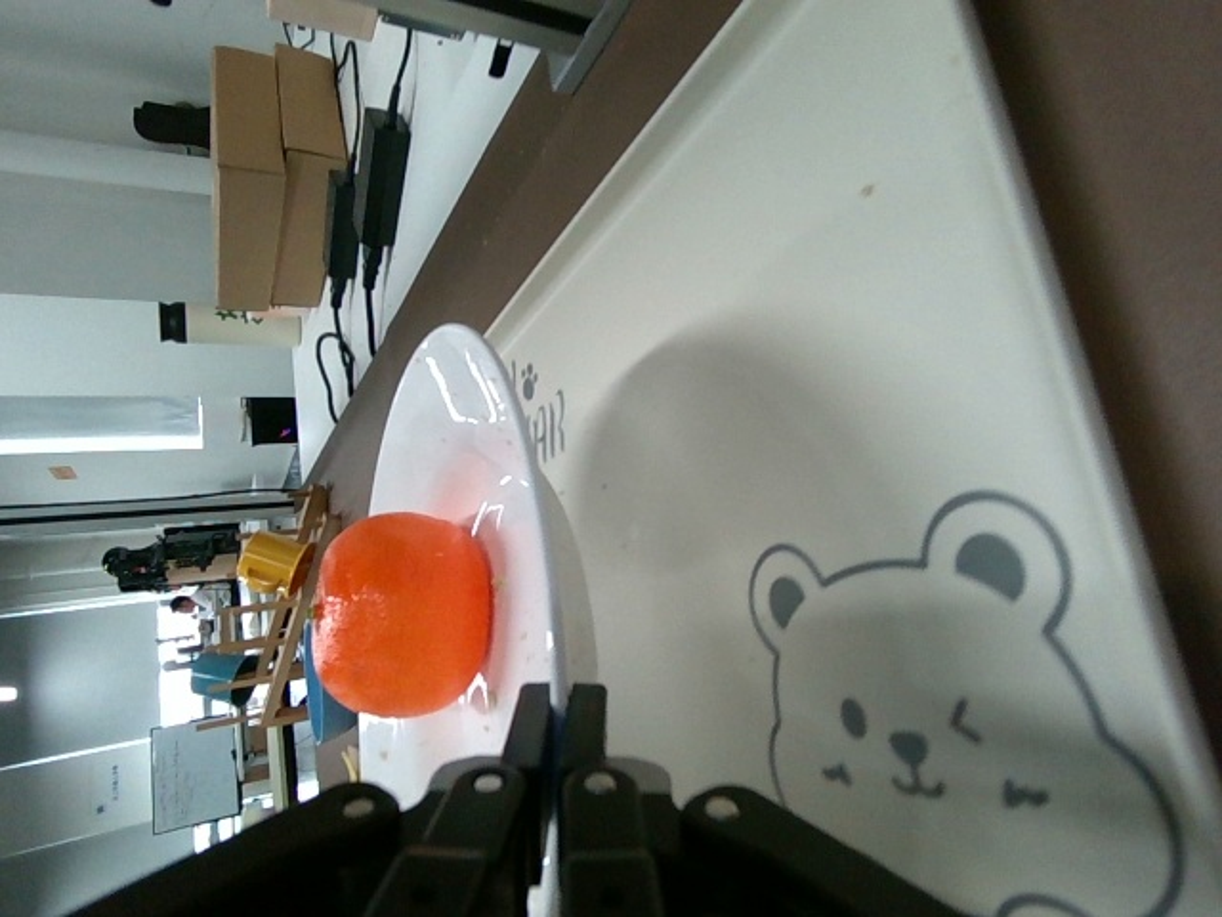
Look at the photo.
Prompt: How much jaw opening does the orange at pixel (405,612) require?
[A] 32 millimeters
[B] 58 millimeters
Response: [B] 58 millimeters

Prompt: What's the 3D distance the orange at pixel (405,612) to the plate at pixel (503,480)?
[A] 114 millimeters
[B] 52 millimeters
Response: [B] 52 millimeters

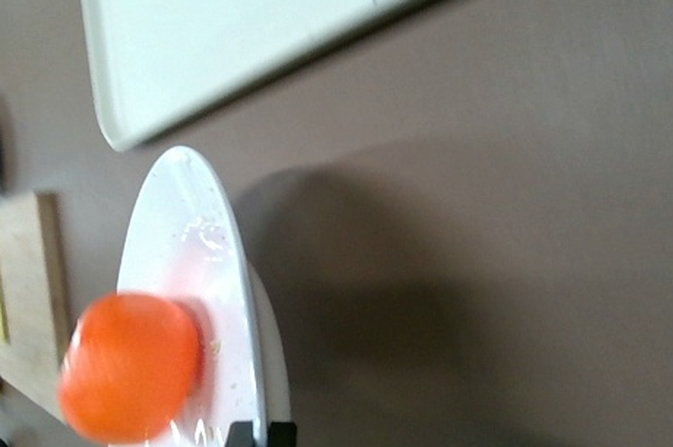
Prompt: What's the 3D distance the orange at pixel (129,365) to the plate at pixel (163,214)?
[A] 19 millimeters
[B] 70 millimeters
[C] 29 millimeters
[D] 45 millimeters
Response: [B] 70 millimeters

